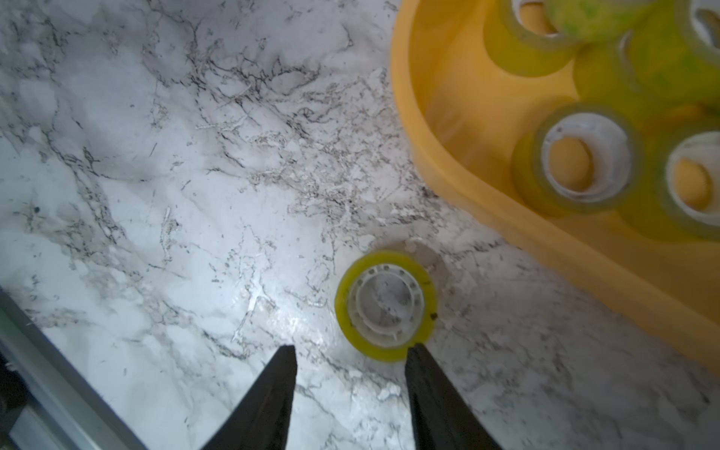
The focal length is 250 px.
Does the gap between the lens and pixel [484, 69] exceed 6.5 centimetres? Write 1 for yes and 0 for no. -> 1
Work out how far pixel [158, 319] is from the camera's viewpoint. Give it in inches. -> 6.1 inches
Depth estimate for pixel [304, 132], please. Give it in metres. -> 0.154 metres
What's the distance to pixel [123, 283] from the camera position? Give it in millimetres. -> 162 millimetres
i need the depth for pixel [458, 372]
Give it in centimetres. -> 12.8 centimetres
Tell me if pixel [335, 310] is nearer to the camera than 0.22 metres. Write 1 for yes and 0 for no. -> 1
